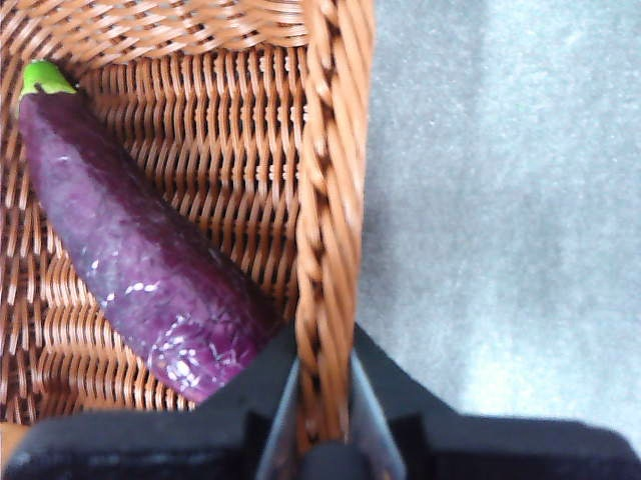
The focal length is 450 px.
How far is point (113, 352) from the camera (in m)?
0.20
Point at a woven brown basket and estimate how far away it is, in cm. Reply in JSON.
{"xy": [234, 99], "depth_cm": 17.4}
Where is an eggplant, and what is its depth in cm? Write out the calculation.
Location: (185, 309)
Edges: (76, 270), (159, 195)
Span in pixels = sqrt((159 - 76)**2 + (270 - 195)**2) = 112 px
Actual span ~ 3.8 cm
Distance = focal length * actual span / span in pixels = 450 * 3.8 / 112 = 15.3 cm
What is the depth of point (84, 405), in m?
0.20
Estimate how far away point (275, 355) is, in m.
0.10
